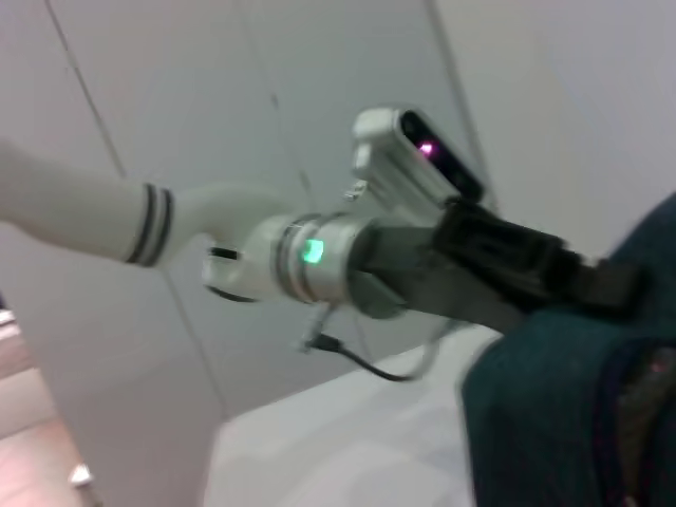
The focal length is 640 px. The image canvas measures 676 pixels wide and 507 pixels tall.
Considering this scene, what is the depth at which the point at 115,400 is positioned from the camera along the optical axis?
1.45 m

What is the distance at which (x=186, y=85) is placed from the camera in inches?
52.77

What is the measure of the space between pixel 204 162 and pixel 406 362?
2.798ft

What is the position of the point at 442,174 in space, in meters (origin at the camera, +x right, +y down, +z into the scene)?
(0.056, -0.047, 0.371)

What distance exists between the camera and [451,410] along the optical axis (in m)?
0.54

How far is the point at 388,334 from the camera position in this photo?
57.16 inches

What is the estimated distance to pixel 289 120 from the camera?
1350 millimetres

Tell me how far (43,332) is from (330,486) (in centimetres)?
114.4

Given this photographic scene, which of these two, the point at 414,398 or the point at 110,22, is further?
the point at 110,22

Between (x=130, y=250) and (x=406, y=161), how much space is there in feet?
0.59

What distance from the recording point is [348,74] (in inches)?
52.29

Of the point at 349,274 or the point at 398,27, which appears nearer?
the point at 349,274

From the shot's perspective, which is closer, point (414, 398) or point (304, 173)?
point (414, 398)

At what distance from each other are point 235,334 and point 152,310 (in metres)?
0.19

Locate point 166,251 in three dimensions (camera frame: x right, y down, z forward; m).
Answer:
(-0.114, -0.002, 0.409)

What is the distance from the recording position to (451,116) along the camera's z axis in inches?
52.68

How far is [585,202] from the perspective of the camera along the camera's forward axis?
980 mm

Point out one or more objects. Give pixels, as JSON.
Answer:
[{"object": "bag", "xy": [561, 412]}]
